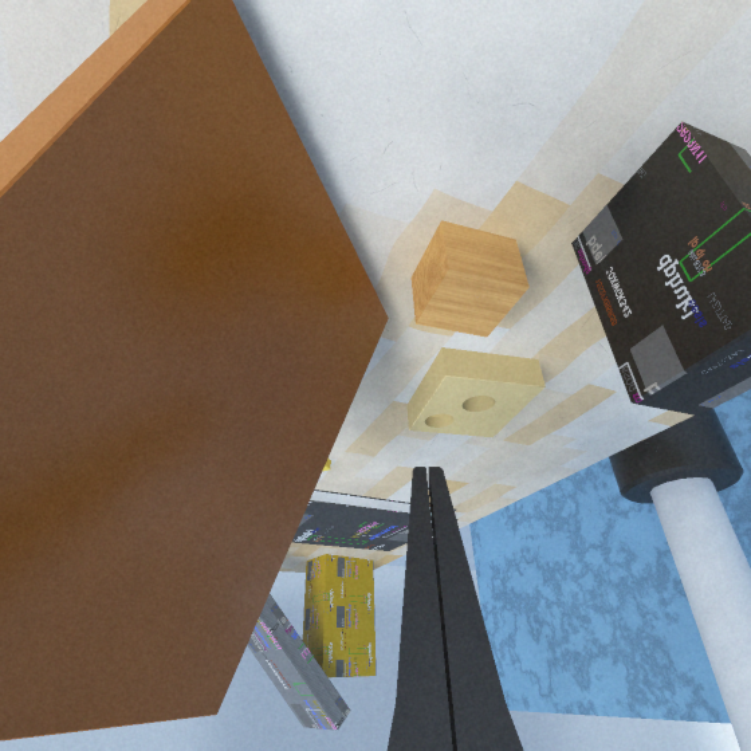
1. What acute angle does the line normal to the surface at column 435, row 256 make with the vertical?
roughly 90 deg
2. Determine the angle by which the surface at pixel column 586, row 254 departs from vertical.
roughly 0 deg
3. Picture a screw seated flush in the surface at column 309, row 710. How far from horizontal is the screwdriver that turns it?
roughly 44 deg
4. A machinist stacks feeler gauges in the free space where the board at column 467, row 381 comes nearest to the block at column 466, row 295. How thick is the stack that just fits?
roughly 4.3 cm
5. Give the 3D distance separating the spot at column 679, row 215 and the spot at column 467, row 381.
roughly 12.0 cm
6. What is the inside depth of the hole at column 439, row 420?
roughly 0.7 cm
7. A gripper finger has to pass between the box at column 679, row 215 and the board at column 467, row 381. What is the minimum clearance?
roughly 7.5 cm
